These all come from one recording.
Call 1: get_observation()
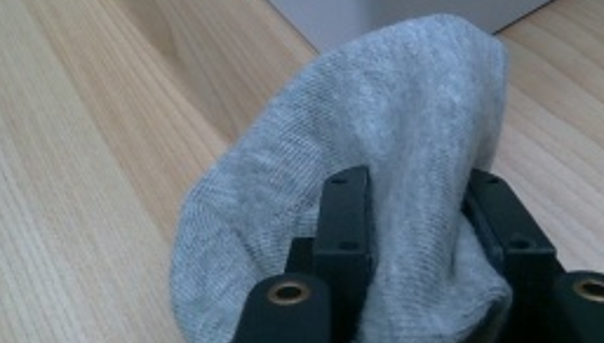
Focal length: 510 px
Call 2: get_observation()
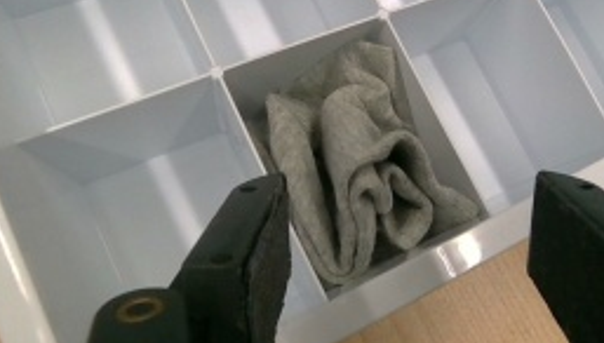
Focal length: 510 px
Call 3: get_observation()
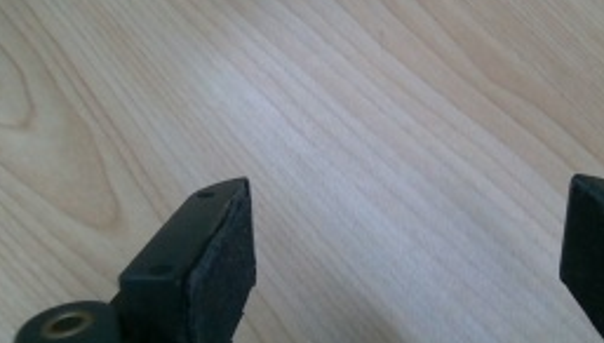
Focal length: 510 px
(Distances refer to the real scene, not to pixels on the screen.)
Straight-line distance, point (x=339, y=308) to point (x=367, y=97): sixty-seven millimetres.
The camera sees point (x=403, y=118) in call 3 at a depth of one hundred sixty-two millimetres.
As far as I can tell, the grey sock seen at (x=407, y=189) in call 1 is eighty-one millimetres from the camera.
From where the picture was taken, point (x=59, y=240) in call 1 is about one hundred seventy-six millimetres away.
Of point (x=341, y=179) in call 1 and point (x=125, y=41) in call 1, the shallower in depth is point (x=341, y=179) in call 1.
